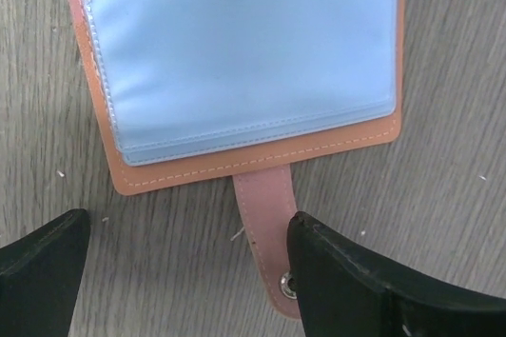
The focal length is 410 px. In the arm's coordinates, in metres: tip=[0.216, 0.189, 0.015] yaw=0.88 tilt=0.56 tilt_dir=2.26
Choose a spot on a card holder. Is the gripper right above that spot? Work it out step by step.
Card holder: at (238, 29)
Where the gripper would land: (182, 212)
Gap right in the picture ≈ 0.016 m
Gap up in the picture ≈ 0.065 m
Picture right, in the arm's axes = (cos(yaw), sin(yaw)) = (cos(0.88), sin(0.88)) = (0.637, 0.771)
Picture up, in the arm's axes = (-sin(yaw), cos(yaw)) = (-0.771, 0.637)
Move = gap right · picture right + gap up · picture up = 0.016 · (0.637, 0.771) + 0.065 · (-0.771, 0.637) = (-0.040, 0.054) m
Target = tip + move = (0.216, 0.189) + (-0.040, 0.054) = (0.176, 0.243) m
Length of the move = √((-0.040)² + 0.054²) = 0.067 m
Lined up (within 0.02 m)? 0.067 ≥ 0.02, so no
